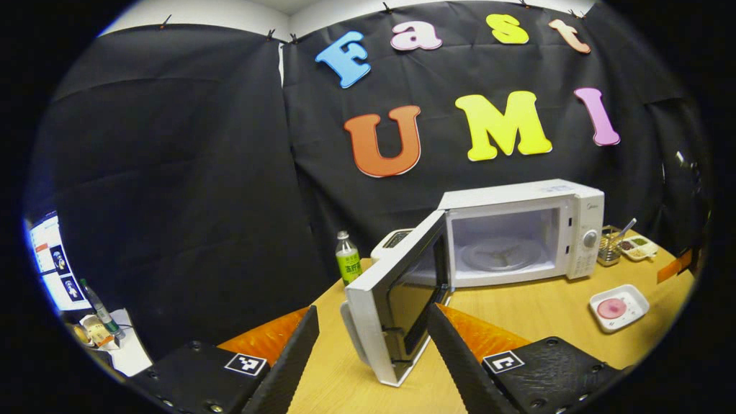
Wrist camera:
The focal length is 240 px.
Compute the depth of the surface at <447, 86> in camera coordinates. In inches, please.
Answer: 28.6 in
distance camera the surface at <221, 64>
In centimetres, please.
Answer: 64.9 cm
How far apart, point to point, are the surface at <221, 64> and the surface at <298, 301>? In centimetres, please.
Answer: 121.9 cm
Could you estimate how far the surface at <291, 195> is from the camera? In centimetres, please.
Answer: 90.3 cm
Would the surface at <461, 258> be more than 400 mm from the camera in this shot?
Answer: Yes
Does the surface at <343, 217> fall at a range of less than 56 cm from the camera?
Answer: No
